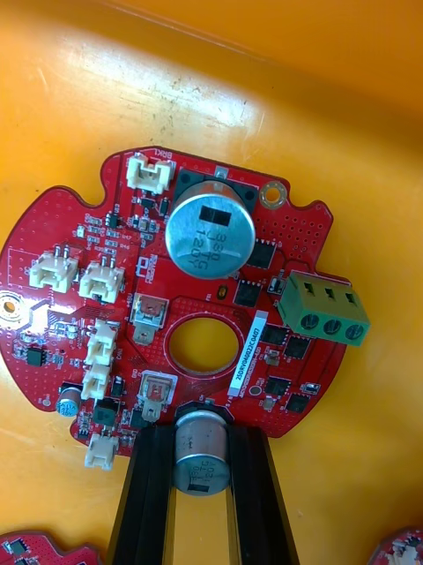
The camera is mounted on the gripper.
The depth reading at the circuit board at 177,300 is 0.09 metres.
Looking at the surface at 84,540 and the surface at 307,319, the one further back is the surface at 84,540.
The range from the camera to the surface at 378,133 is 0.08 metres.
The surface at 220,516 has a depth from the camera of 0.12 metres.
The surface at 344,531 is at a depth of 0.11 metres.
